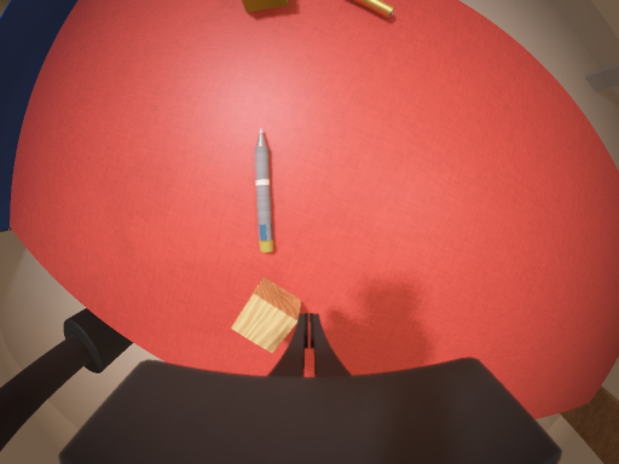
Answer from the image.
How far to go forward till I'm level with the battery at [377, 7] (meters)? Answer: around 0.048 meters
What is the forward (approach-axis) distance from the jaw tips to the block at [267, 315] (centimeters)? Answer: around 2.9 centimeters
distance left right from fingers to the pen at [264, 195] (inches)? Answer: left: 1.3 inches
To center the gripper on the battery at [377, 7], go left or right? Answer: right
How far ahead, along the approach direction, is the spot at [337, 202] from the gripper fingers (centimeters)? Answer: around 6.3 centimeters
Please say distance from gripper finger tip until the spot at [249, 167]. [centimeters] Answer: around 12.2 centimeters
